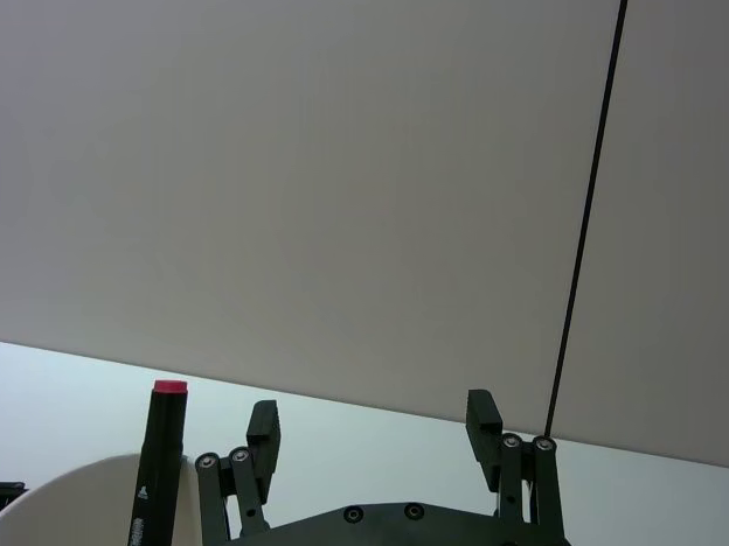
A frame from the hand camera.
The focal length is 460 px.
How far is the spot at pixel (625, 446) from me, looking through this camera? Tell me briefly. Answer: It's 38.7 centimeters away.
How far is the spot at pixel (217, 135) from me, looking through this camera? Tell me briefly. Answer: It's 39.0 centimeters away.
How far is the spot at pixel (575, 21) from me, looking through this camera? Tell me briefly. Answer: It's 29.1 centimeters away.
How far is the spot at pixel (661, 110) from me, looking through this camera? Tell me briefly. Answer: It's 29.4 centimeters away.
How far is the spot at pixel (285, 314) from me, looking through this camera? Tell me briefly. Answer: It's 43.6 centimeters away.
How far is the spot at pixel (518, 279) from me, looking through this camera? Tell me briefly. Answer: It's 36.2 centimeters away.
Checking: how far is the spot at pixel (575, 21) from the spot at pixel (518, 279)? Tell me briefly. Answer: Roughly 18.0 centimeters in a straight line.
